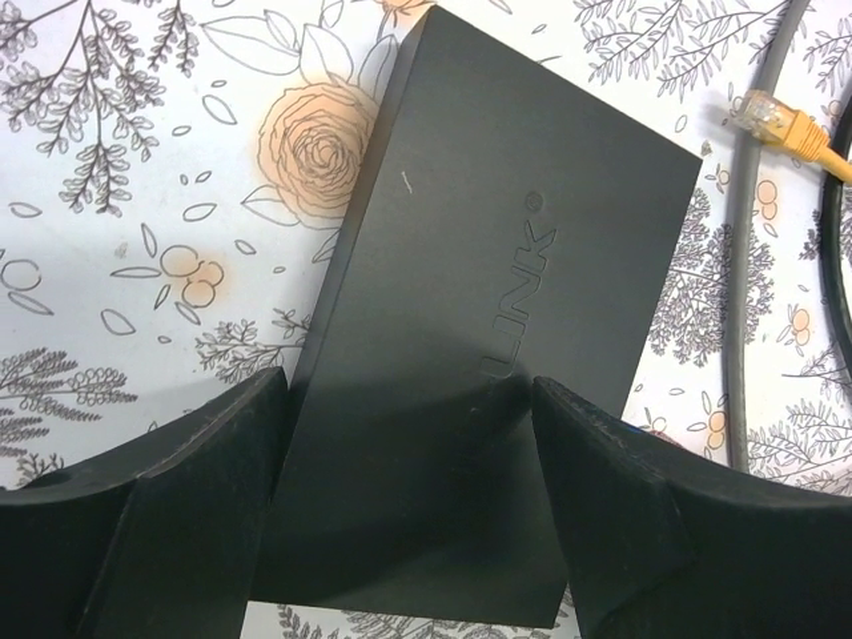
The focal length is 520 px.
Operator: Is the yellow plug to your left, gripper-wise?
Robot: no
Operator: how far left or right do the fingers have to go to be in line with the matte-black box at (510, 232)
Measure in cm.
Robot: 2.8 cm right
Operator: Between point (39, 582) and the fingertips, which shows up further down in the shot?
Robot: point (39, 582)
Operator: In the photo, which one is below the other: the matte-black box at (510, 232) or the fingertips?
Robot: the fingertips
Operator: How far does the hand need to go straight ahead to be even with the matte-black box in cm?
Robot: 3.2 cm
